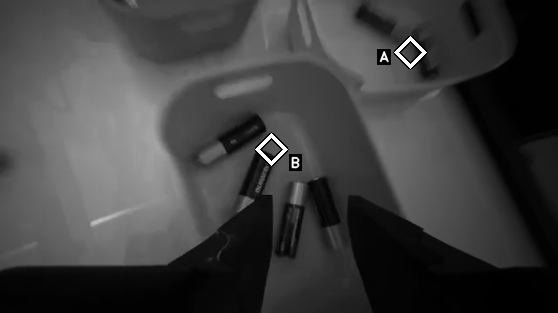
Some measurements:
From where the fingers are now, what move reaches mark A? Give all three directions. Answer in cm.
10.4 cm right, 5.5 cm up and 17.2 cm forward
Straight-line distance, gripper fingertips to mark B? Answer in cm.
Approx. 9.2 cm
